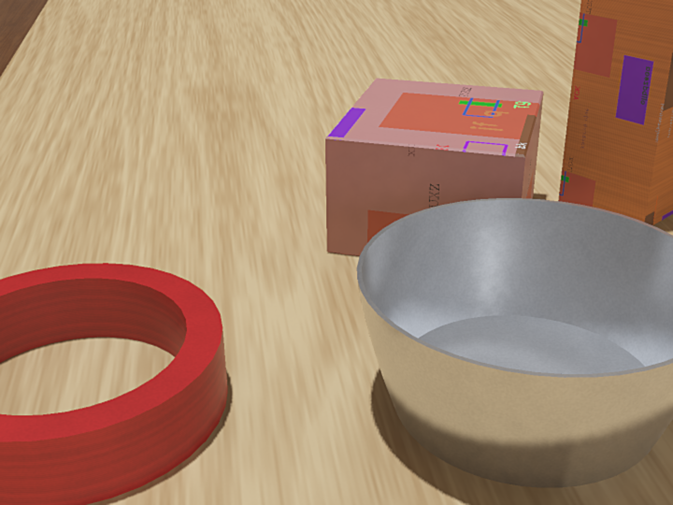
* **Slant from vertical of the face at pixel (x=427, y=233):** 11 degrees
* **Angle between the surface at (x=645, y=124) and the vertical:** 0 degrees
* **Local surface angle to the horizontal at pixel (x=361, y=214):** 90 degrees
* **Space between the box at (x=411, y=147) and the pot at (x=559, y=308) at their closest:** 27 mm
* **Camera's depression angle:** 28 degrees
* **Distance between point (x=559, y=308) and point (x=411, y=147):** 82 mm
